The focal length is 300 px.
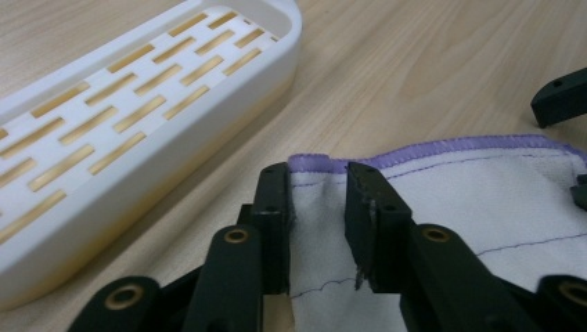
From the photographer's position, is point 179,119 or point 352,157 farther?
point 352,157

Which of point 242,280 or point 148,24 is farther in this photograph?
point 148,24

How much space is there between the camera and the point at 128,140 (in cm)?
10.9

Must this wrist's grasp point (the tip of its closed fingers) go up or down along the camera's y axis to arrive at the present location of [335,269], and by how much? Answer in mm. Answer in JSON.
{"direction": "down", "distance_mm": 22}

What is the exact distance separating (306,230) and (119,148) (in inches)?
2.86

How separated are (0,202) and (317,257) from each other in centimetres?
10.1

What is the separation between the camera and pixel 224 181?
0.117 m

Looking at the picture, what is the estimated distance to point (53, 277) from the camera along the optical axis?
0.289ft

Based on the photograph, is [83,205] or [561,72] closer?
[83,205]

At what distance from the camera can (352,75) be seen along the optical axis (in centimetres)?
15.0

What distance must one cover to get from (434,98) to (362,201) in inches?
3.72

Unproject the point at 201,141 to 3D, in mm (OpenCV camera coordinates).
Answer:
(-33, -9, 109)

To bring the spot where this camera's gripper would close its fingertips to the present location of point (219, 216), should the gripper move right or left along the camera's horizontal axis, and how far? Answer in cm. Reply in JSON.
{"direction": "left", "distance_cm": 3.7}

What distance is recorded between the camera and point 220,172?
0.389 ft

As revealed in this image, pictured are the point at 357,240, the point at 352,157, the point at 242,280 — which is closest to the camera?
the point at 242,280

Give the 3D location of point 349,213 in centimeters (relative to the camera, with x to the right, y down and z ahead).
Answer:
(1.6, 1.4, 8.7)

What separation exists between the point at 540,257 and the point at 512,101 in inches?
3.63

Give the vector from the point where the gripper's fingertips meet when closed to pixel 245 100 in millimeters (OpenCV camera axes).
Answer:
(-28, -33, 2)

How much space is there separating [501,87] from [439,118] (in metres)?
0.045

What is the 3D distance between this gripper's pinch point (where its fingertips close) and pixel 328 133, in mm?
29

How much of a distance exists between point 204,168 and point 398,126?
0.087 metres

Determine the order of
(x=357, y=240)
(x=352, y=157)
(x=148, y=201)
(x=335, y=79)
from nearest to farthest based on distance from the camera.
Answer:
(x=357, y=240), (x=148, y=201), (x=352, y=157), (x=335, y=79)

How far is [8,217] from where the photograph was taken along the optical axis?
0.302ft

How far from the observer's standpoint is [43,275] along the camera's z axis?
8.5 cm

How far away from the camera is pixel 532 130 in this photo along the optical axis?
0.466 feet

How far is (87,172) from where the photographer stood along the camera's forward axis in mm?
101

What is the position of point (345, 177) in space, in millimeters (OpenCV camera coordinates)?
(17, 4, 100)
